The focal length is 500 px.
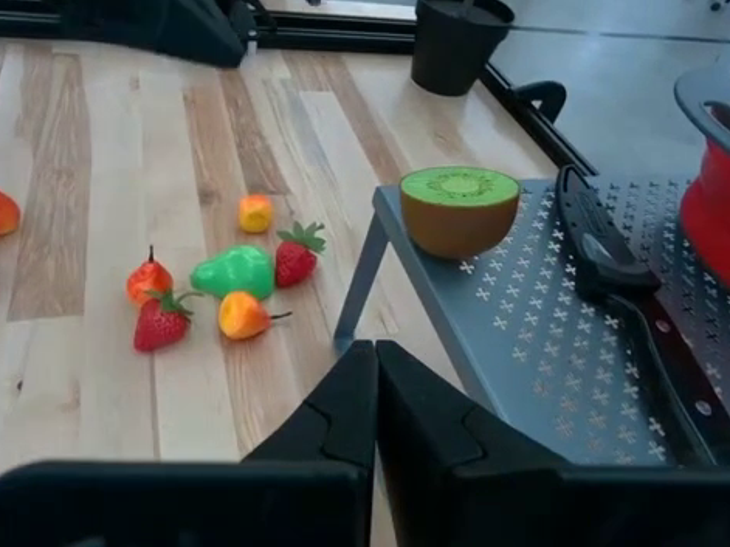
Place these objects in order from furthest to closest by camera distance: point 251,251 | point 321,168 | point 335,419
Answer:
point 321,168
point 251,251
point 335,419

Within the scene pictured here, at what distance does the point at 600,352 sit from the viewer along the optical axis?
220 mm

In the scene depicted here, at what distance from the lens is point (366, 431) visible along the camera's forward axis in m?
0.066

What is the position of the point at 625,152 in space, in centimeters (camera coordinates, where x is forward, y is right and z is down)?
(255.5, 127.1, -59.2)

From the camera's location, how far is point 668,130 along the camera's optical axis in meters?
2.837

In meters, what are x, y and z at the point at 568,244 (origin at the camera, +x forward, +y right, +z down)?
(0.257, 0.100, -0.015)

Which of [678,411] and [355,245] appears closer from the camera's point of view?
[678,411]

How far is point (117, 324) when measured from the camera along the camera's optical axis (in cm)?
32.7

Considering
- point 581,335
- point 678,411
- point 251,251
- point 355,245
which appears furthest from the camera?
point 355,245

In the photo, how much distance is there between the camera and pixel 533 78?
2.938 m

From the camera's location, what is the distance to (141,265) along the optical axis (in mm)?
330

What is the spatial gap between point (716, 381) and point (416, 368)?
0.619 feet

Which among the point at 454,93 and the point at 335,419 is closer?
the point at 335,419

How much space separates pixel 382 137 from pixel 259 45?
22.2 centimetres

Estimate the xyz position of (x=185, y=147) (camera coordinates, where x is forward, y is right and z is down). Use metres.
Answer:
(0.470, -0.172, -0.120)

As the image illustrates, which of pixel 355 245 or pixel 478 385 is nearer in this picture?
pixel 478 385

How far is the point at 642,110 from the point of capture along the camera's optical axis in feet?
9.657

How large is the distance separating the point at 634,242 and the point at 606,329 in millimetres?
76

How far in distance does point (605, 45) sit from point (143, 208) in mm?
3955

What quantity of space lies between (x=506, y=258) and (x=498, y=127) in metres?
0.427

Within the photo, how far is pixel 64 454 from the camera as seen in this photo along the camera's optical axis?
0.265m

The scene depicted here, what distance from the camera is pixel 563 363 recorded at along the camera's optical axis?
211 millimetres

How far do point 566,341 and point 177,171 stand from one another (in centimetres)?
36.2
